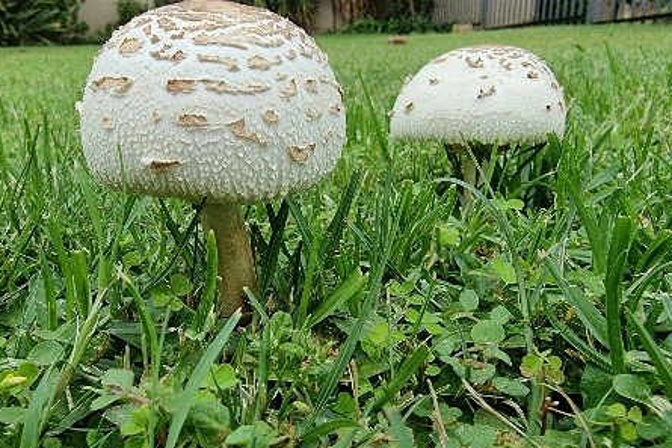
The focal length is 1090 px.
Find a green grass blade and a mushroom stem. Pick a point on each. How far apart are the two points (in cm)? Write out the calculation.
Green grass blade: pixel (367, 303), depth ≈ 36.3 cm
Mushroom stem: pixel (231, 255), depth ≈ 43.3 cm
Offset across the image ≈ 5.3 cm
Depth offset = 43.3 - 36.3 = 7.0 cm
Straight-line distance = sqrt(offset across the image^2 + depth offset^2) = sqrt(5.3^2 + 7.0^2) = 8.8 cm
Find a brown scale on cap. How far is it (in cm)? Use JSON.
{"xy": [233, 88], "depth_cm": 37.4}
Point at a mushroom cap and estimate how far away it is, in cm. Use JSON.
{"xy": [480, 98], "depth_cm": 55.2}
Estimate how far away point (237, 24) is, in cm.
38.8
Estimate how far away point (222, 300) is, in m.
0.437
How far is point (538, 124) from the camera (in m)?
0.555
